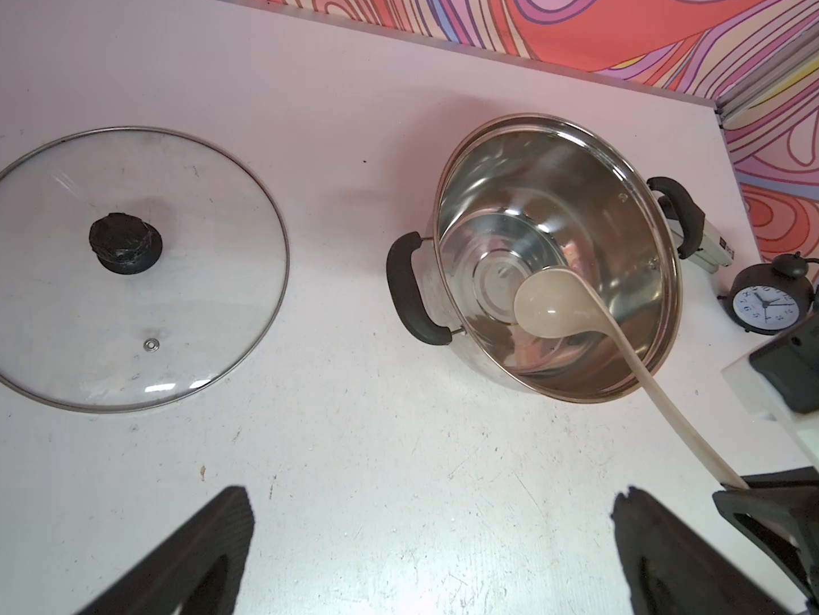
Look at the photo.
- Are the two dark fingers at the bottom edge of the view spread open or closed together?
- They are open, with a wide gap between them.
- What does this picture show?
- It shows a shiny metal pot with a beige ladle in it on a white table, with a glass lid lying to the left and a small black clock to the right.
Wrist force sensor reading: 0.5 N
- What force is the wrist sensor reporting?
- 0.5 N
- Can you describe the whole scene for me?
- A white, slightly marked tabletop holds a shiny metal pot with black handles and, to its left, a clear lid with a black knob. A beige ladle rests in the pot, its handle reaching a dark gripper at the right edge, near a small black alarm clock. A colorful swirling pattern covers the surface behind the table.
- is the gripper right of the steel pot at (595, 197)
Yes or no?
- no
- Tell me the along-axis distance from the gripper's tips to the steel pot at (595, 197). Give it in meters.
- About 0.354 m.
